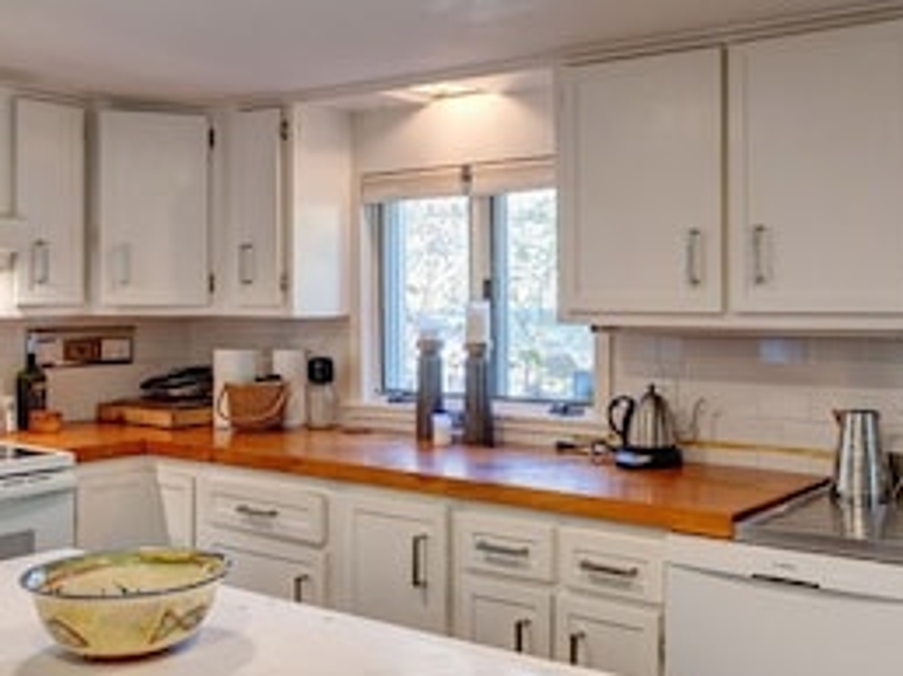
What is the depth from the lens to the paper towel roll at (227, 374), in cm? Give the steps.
Opposite edges: (225, 348), (225, 428)
Real span parallel to the image plane ~ 28.6 cm
Span in the image = 428 - 348 = 80 px
Focal length ~ 1140 px
Depth = focal length * real span / span in the image = 1140 * 28.6 / 80 = 407.6 cm
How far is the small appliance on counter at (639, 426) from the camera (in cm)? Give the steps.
Opposite edges: (646, 385), (646, 470)
Real span parallel to the image plane ~ 24.2 cm
Span in the image = 470 - 385 = 85 px
Depth = focal length * real span / span in the image = 1140 * 24.2 / 85 = 324.6 cm
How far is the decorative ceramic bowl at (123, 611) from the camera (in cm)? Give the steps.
Opposite edges: (20, 586), (226, 571)
Real span parallel to the image plane ~ 29.9 cm
Span in the image = sqrt((226 - 20)**2 + (586 - 571)**2) = 207 px
Depth = focal length * real span / span in the image = 1140 * 29.9 / 207 = 164.7 cm
